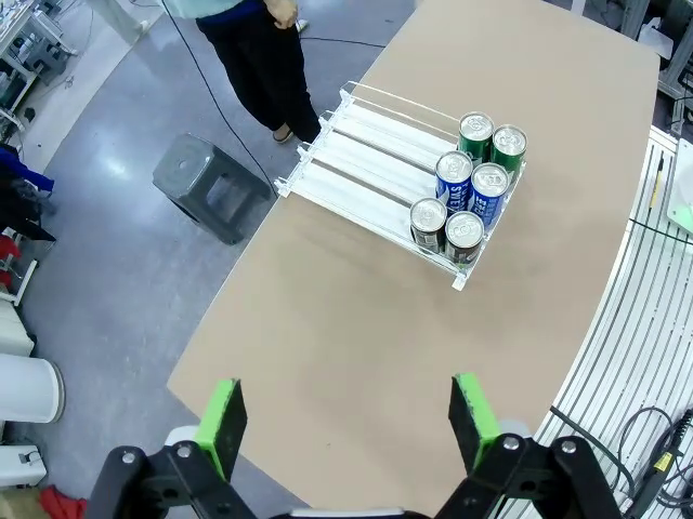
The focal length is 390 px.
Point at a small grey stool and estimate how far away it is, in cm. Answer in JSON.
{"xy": [193, 162], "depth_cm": 142.6}
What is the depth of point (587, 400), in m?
0.619
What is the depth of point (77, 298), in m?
1.917
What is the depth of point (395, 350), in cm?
60.6
